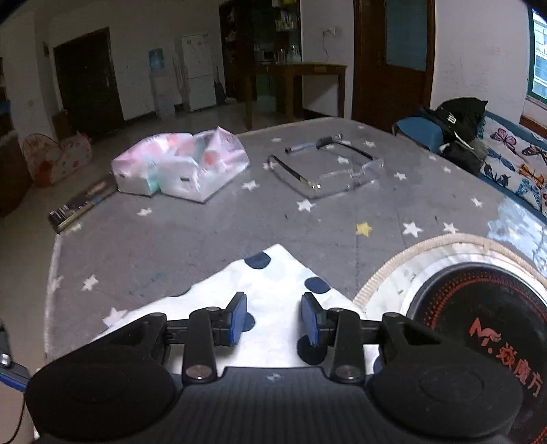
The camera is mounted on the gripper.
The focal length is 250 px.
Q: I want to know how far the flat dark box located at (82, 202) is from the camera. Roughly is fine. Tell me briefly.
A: The distance from the camera to the flat dark box located at (82, 202) is 342 mm.
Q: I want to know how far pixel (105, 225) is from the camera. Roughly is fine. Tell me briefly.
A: The distance from the camera to pixel (105, 225) is 295 mm.
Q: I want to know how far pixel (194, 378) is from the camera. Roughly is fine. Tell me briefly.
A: The distance from the camera to pixel (194, 378) is 54 mm.
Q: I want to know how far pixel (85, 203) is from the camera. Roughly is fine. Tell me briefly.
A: The distance from the camera to pixel (85, 203) is 336 mm.
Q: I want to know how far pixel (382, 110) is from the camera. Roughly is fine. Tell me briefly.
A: The distance from the camera to pixel (382, 110) is 2271 mm.
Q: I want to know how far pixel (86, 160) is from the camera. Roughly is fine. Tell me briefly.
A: The distance from the camera to pixel (86, 160) is 2602 mm.
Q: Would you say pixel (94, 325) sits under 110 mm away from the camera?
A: no
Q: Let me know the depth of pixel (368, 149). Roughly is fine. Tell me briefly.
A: The camera is separated from pixel (368, 149) by 451 mm.
